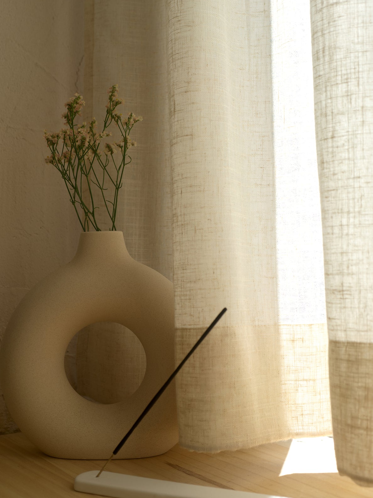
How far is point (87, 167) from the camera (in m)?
0.919
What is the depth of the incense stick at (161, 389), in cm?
67.5
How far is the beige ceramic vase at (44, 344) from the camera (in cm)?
78.5
